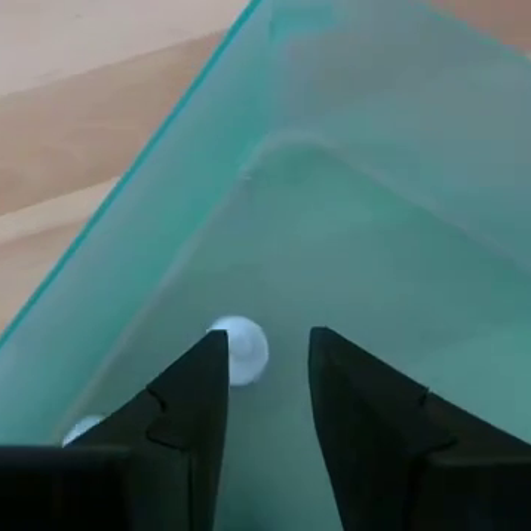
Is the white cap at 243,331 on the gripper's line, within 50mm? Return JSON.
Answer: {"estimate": true}
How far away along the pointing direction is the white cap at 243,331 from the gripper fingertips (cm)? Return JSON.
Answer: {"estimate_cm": 4.8}
